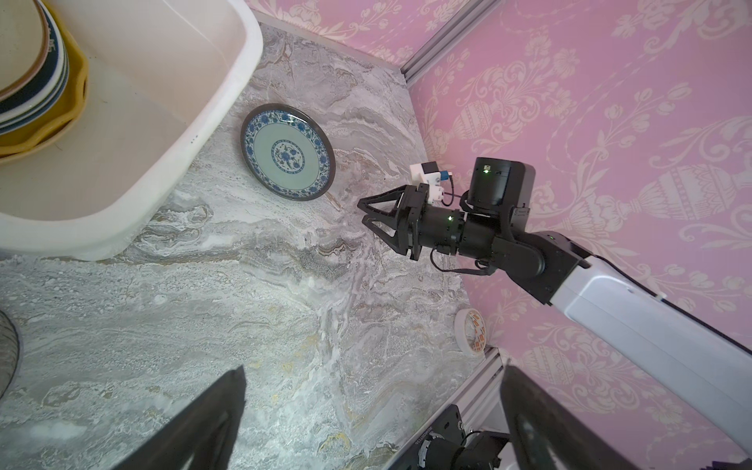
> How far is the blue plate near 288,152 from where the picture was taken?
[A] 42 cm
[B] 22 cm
A
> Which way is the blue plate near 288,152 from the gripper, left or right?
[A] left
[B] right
A
